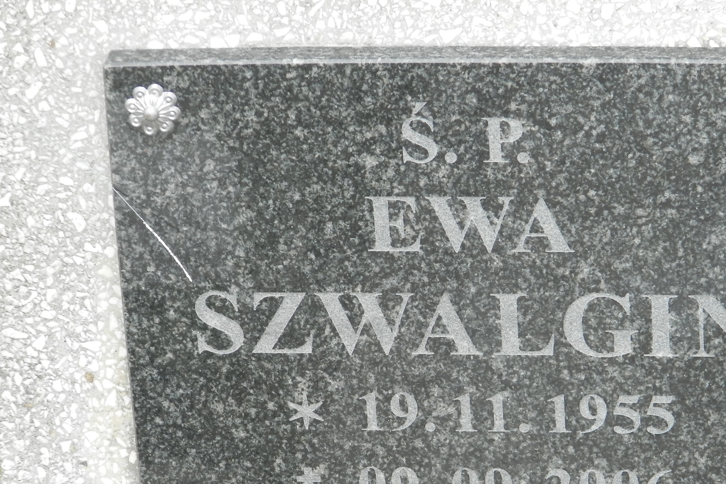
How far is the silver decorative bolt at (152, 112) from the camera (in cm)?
234.4
